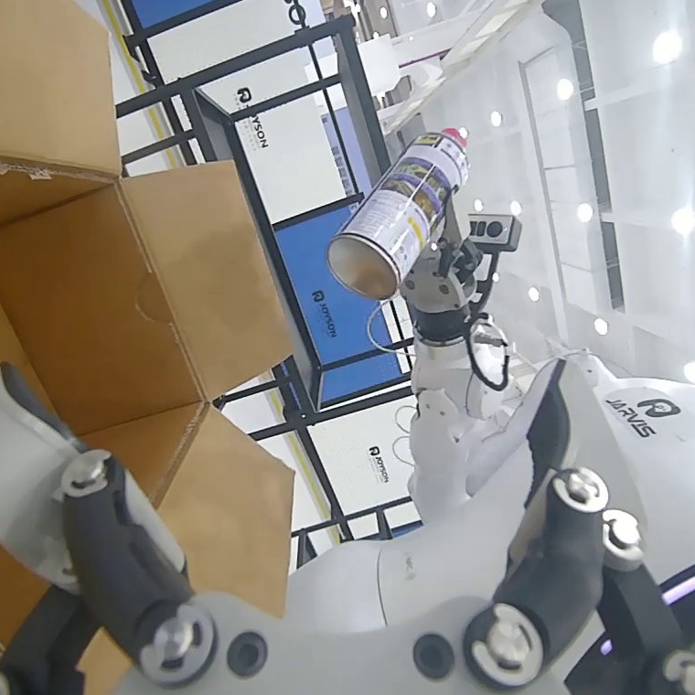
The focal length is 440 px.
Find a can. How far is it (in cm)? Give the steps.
Location: (384, 236)
Edge pixels: (374, 189), (436, 232)
Size in pixels = √((436 - 374)² + (232 - 189)²) = 75 px
Physical size ≈ 6.3 cm
Depth = focal length × physical size / size in pixels = 440 × 6.3 / 75 = 37.0 cm
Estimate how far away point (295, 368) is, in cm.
104.8
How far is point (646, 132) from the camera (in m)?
4.510
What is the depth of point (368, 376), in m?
3.423
